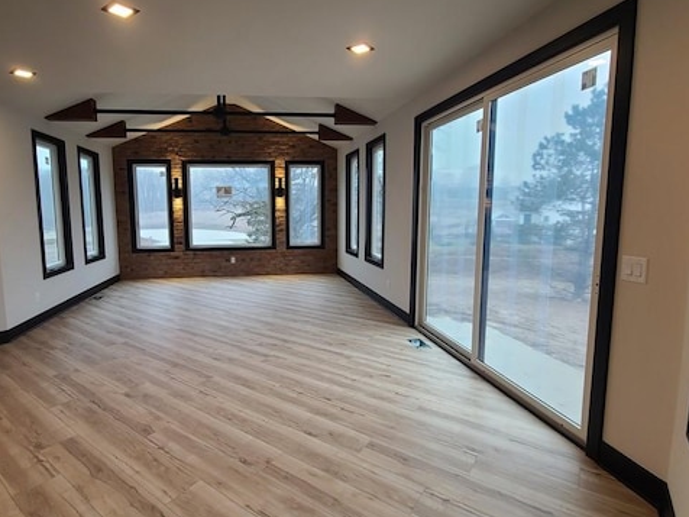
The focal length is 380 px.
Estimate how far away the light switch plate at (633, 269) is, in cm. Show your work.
Edges: (633, 256), (633, 282)
Physical span ≈ 13.2 cm
Apparent span = 282 - 256 = 26 px
Depth = focal length * physical span / apparent span = 380 * 13.2 / 26 = 192.9 cm
